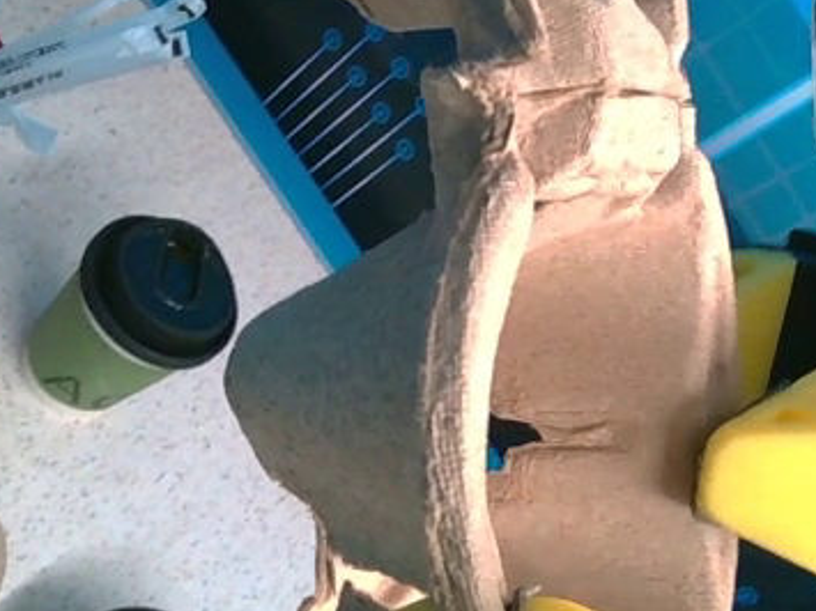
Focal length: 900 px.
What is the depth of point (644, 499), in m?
0.153
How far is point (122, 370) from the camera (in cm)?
47.5
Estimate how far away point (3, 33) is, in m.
0.620
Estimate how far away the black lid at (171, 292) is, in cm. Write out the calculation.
Real span ~ 7.9 cm
Endpoints: (83, 292), (233, 292)
Span in the image = 233 - 83 = 150 px
Depth = focal length * real span / span in the image = 900 * 7.9 / 150 = 47.4 cm
